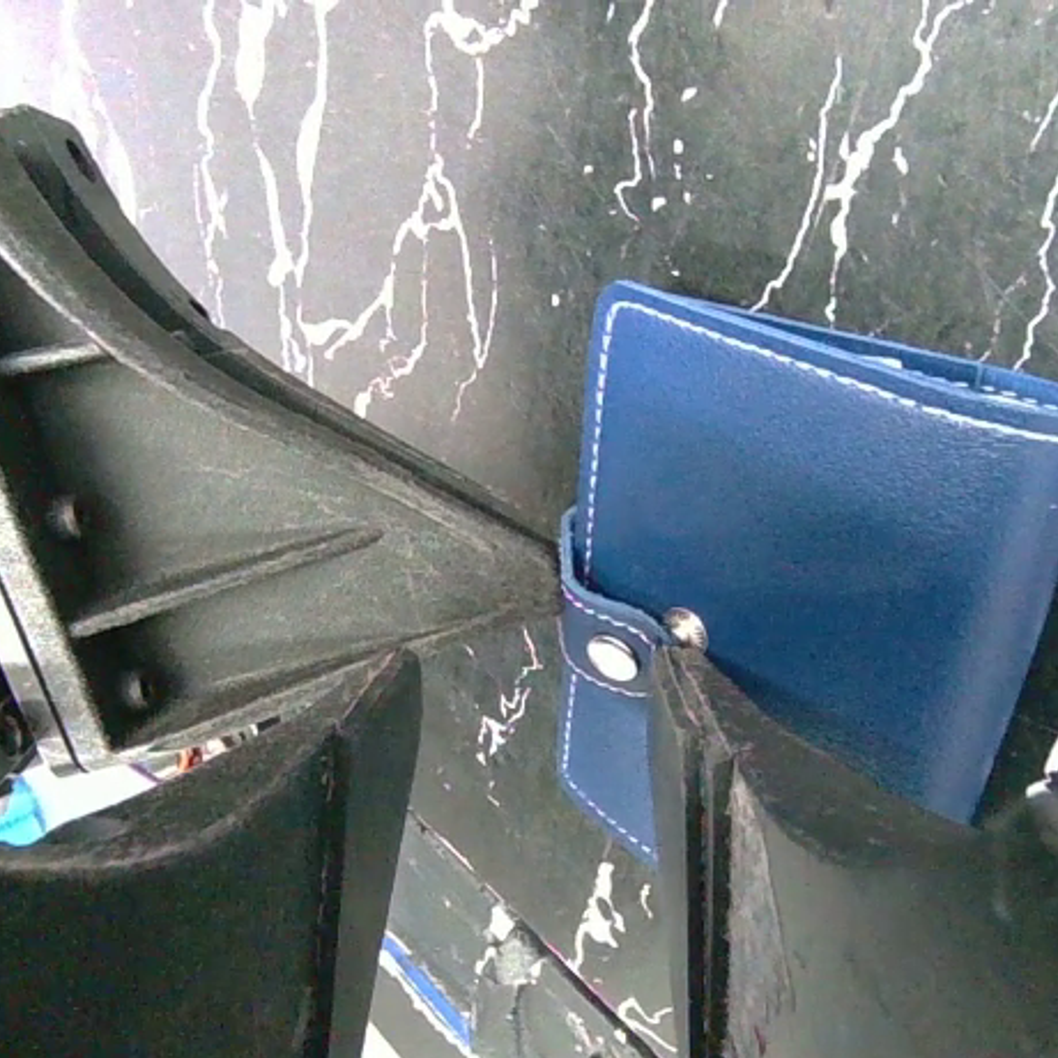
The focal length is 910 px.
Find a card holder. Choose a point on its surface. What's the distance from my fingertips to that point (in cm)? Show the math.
Where the fingertips would meet: at (531, 663), depth ≈ 14.9 cm
Card holder: at (852, 504), depth ≈ 11.8 cm
Forward = object depth − fingertip depth = 11.8 − 14.9 = -3.1 cm
Right of the fingertips ≈ 4.4 cm
Down from the fingertips ≈ -2.4 cm
Distance = √(forward² + right² + down²) = √((-3.1)² + 4.4² + (-2.4)²) = 5.9 cm
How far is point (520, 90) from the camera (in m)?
0.160
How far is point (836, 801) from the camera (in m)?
0.081
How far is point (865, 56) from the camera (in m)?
0.119
